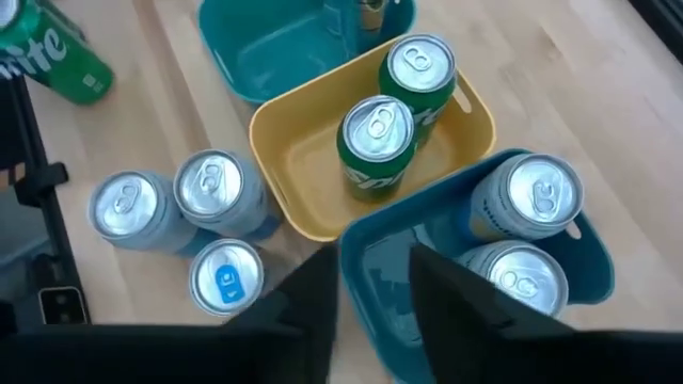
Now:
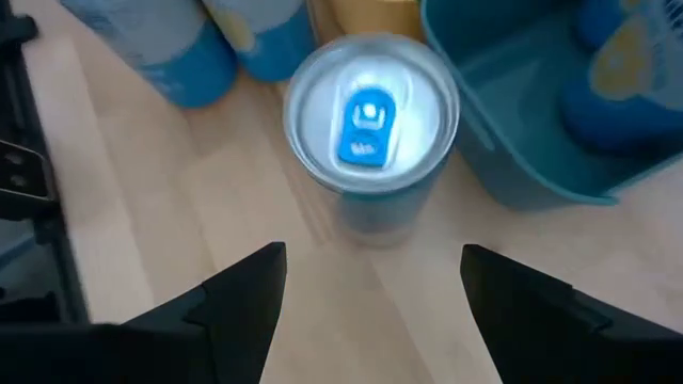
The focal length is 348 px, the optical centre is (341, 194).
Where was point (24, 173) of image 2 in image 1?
[66, 308]
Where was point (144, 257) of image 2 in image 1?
hidden
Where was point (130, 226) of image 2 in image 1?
hidden
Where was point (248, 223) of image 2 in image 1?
hidden
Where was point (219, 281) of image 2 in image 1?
on the gripper
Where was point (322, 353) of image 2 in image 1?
out of view
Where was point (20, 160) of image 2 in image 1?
[64, 299]
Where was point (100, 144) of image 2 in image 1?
[119, 277]
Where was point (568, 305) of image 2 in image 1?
on the gripper
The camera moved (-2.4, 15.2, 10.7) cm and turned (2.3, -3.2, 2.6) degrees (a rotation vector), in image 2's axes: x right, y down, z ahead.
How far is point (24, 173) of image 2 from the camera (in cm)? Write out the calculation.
Match in image 1: (66, 308)
Lens distortion: small
Corrected for the turn = (66, 308) rotated by (-2.3, 3.2, -2.6) degrees = (98, 330)
Parallax in y = 330 - 173 = 157 px
Pixels from centre = 330 - 194 = 136 px
Depth = (focal length * move down - pixels from centre * move ahead) / parallax = (348 * 15.2 - 136 * 10.7) / 157 = (5289.6 - 1455.2) / 157 = 3834.4 / 157 = 24.4 cm
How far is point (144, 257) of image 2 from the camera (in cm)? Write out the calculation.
Match in image 1: hidden, so can't triangulate
Depth ~ 23.8 cm
